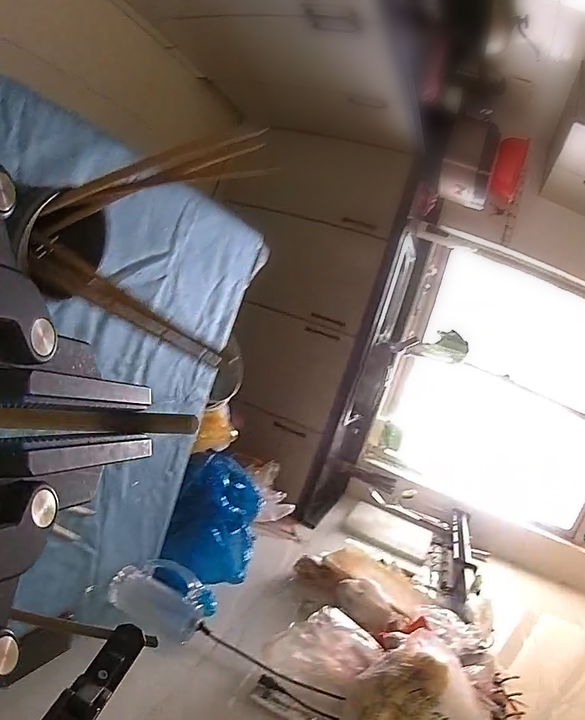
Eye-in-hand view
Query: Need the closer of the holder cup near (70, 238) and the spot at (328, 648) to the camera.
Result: holder cup near (70, 238)
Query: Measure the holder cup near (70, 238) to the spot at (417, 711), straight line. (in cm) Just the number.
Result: 86.9
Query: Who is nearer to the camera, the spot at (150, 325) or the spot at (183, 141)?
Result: spot at (150, 325)
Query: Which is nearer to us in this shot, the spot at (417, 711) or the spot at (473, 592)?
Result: spot at (417, 711)
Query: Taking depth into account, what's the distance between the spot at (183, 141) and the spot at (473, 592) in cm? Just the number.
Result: 178.9
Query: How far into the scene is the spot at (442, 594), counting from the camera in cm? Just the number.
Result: 141.7
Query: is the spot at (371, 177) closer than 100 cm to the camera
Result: No
